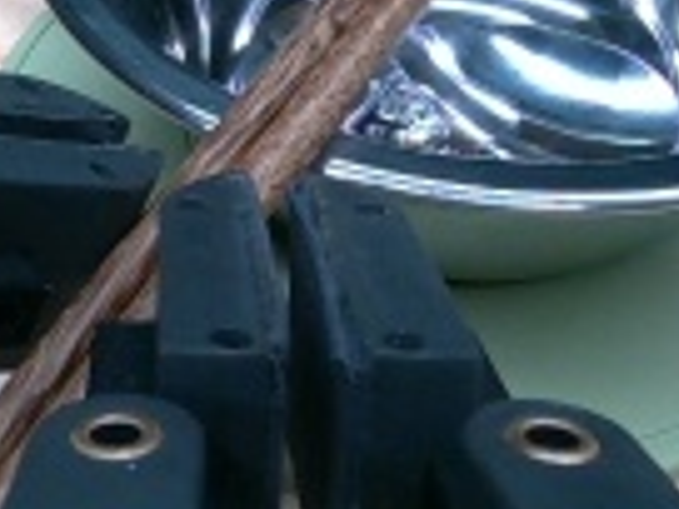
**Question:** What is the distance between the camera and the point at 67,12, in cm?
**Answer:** 14.4

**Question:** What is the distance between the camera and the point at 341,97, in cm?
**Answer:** 11.8

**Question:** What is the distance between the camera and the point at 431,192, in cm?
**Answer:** 12.2

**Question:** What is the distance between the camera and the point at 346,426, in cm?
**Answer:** 6.9

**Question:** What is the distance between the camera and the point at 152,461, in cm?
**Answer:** 6.1

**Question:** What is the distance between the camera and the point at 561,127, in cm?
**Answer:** 19.5

